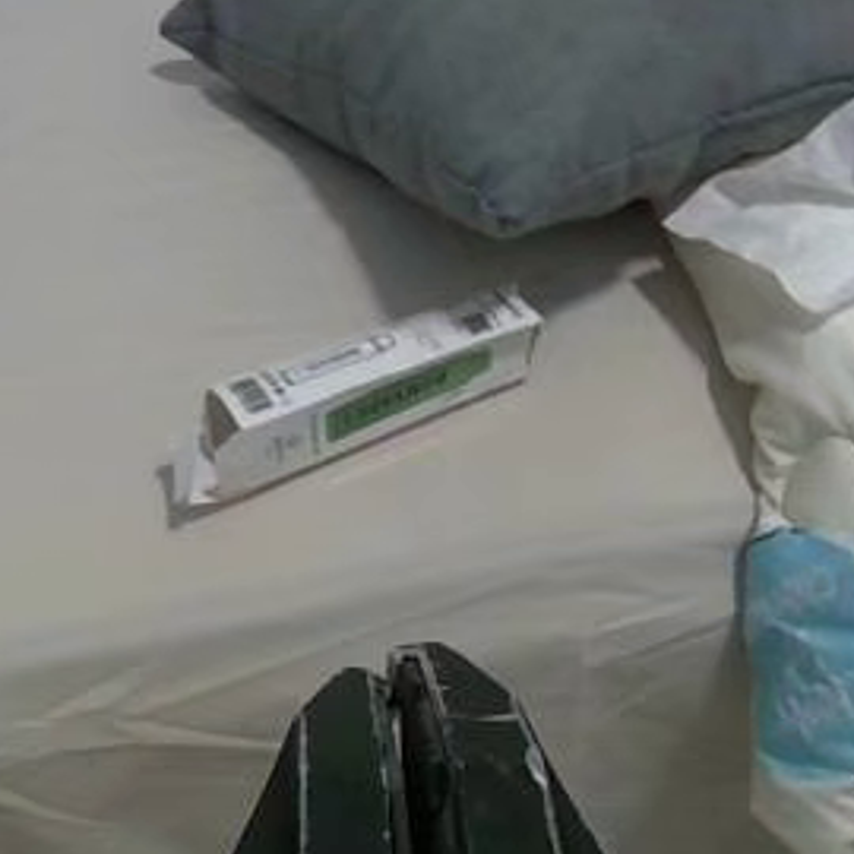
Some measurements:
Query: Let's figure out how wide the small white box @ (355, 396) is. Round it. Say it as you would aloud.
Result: four centimetres
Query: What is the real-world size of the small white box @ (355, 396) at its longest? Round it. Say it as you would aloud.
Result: sixteen centimetres
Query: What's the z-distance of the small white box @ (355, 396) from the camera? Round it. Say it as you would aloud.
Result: forty-eight centimetres
